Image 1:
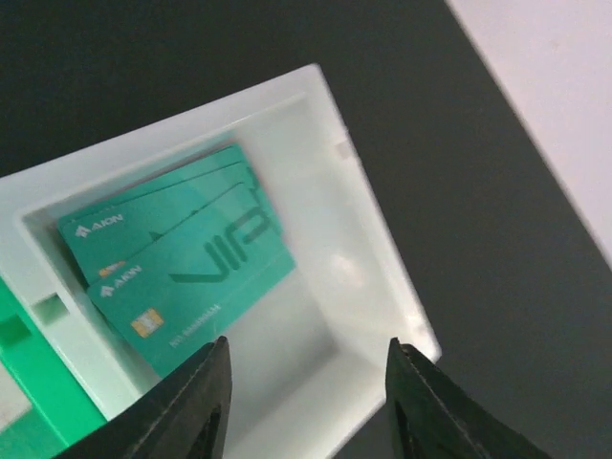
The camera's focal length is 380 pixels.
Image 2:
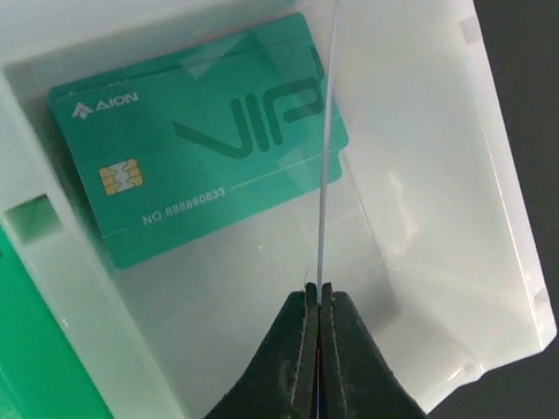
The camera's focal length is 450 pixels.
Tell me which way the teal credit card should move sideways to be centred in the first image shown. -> Right.
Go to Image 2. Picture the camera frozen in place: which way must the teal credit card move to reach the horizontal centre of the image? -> Right.
